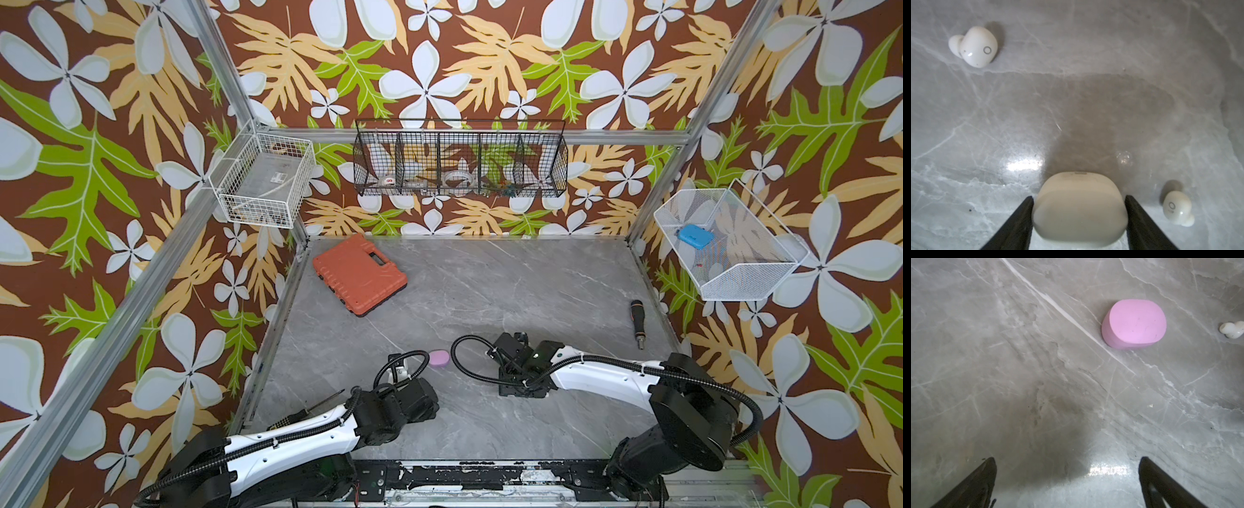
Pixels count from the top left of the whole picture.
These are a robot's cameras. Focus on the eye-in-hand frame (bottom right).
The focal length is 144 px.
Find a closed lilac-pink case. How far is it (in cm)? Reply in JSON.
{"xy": [1134, 324], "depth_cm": 13.0}
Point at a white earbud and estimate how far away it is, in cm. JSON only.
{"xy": [1233, 329], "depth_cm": 17.1}
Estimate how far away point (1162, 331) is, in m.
0.136
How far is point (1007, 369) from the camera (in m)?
0.133
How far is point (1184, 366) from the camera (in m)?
0.167
